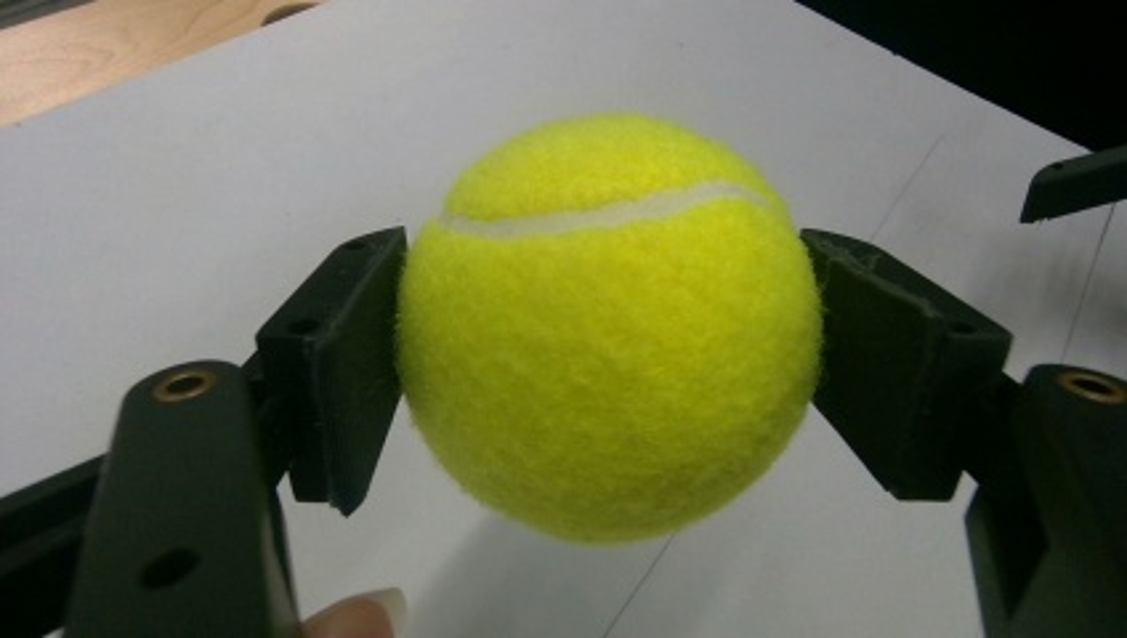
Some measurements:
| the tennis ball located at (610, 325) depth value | 7cm |
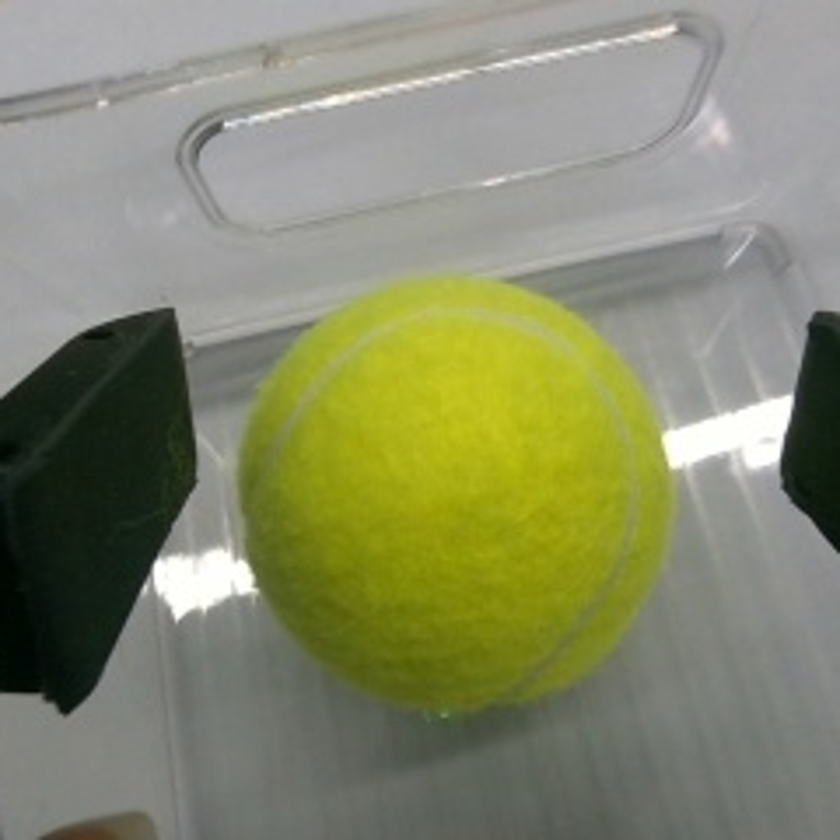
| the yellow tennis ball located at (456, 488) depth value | 9cm |
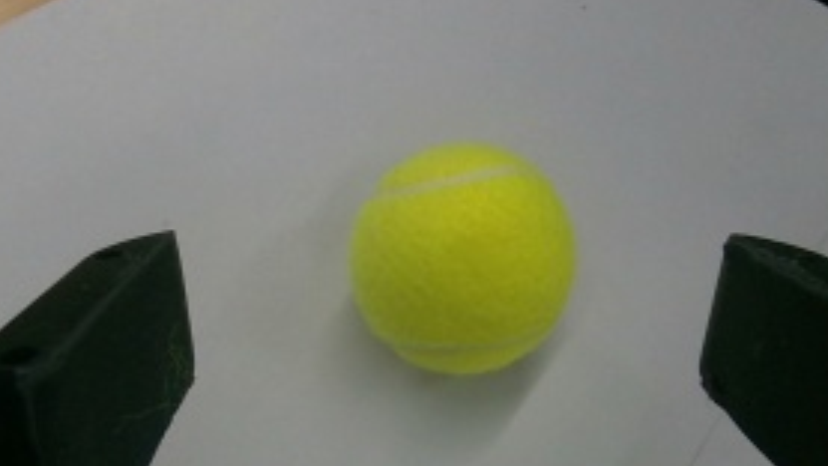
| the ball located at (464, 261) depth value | 16cm |
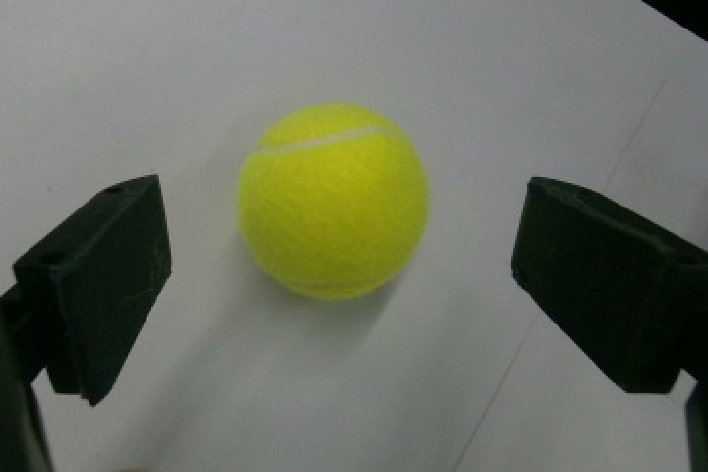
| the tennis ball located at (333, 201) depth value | 12cm |
